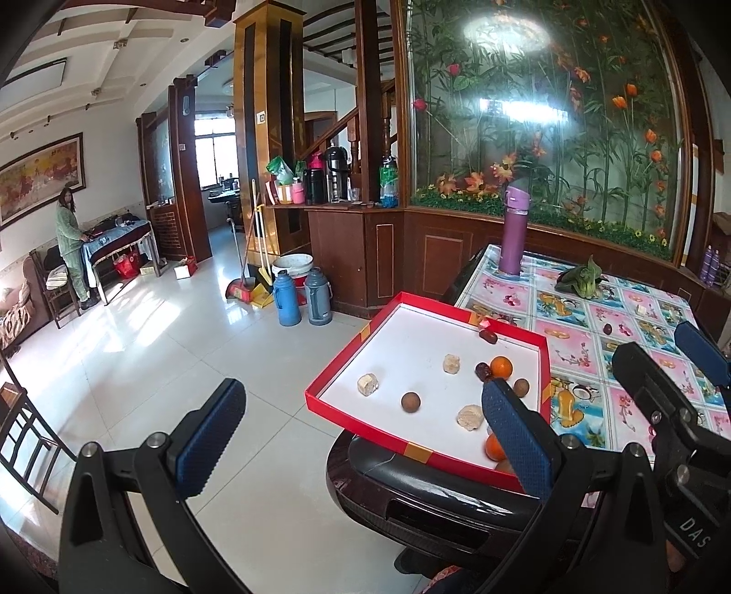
Prompt: What's the camera's distance to the red tray at 543,360 in feet?
Response: 1 ft

Prompt: Identify the one closer to the camera: the spot at pixel 415,421 or the spot at pixel 299,338.
Response: the spot at pixel 415,421

Prompt: What's the z-distance of the white tiled floor at 182,366 from the camera in feet?
Response: 5 ft

